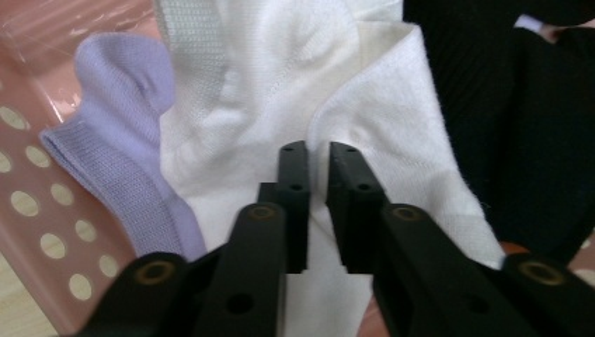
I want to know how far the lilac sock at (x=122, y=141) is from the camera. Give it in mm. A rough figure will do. 121
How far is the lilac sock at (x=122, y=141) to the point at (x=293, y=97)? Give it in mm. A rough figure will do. 73
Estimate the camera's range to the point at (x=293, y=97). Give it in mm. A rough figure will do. 100
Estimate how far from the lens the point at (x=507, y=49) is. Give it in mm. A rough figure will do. 118
